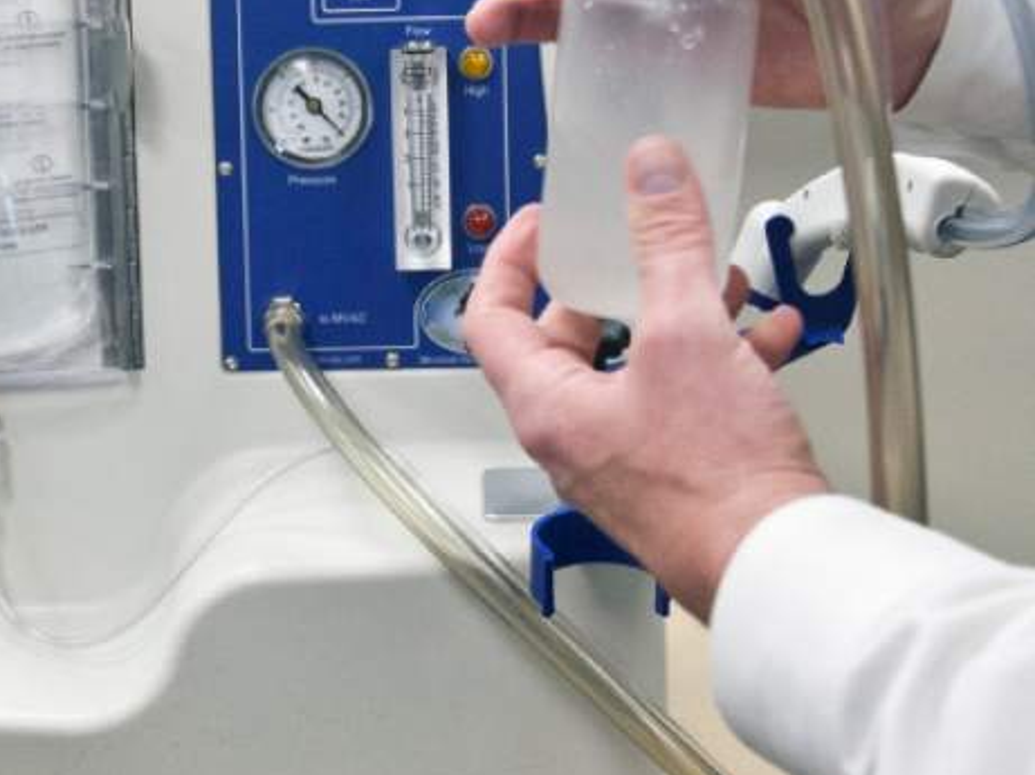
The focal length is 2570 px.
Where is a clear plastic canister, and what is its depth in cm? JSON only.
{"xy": [634, 93], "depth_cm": 87.6}
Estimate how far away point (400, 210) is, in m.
1.02
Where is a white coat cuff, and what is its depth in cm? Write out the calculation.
Location: (822, 632)
Edge pixels: (782, 767), (858, 499)
Span in the image = sqrt((858 - 782)^2 + (767 - 499)^2) = 279 px
Physical span: about 8.2 cm
Depth = focal length * physical span / span in the image = 2570 * 8.2 / 279 = 75.5 cm
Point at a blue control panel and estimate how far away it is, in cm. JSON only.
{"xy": [358, 55], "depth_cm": 101.0}
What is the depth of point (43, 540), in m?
1.05
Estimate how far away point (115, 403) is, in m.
1.04
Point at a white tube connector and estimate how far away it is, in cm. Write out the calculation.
Location: (831, 216)
Edge pixels: (735, 248), (988, 185)
Span in the image = sqrt((988 - 735)^2 + (248 - 185)^2) = 261 px
Physical span: about 10.0 cm
Depth = focal length * physical span / span in the image = 2570 * 10.0 / 261 = 98.5 cm
